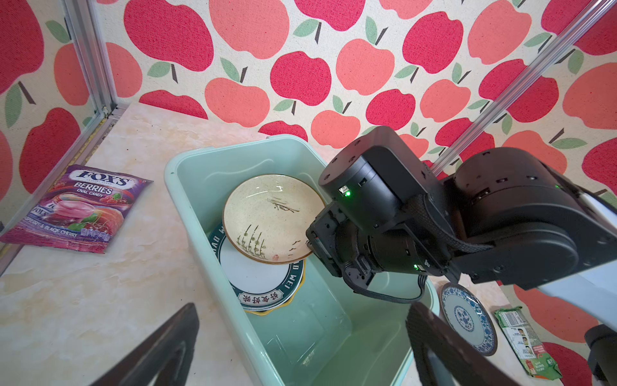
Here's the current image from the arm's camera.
Is point (371, 64) further away from the camera than point (84, 177)? Answer yes or no.
yes
i need the depth for point (100, 255)
Point (100, 255) sits about 35.3 centimeters away.
How far back from the lens is the cream plate @ (267, 217)?
That's 38.3 centimeters.
What distance separates point (499, 48) from the cream plate @ (267, 217)?
~85.8 centimeters
Give an estimate of the distance between point (504, 358) and point (84, 177).
Approximately 96.7 centimeters.
What's the distance to point (504, 358) from the camera position?
Point (504, 358) sits about 51.1 centimeters away.
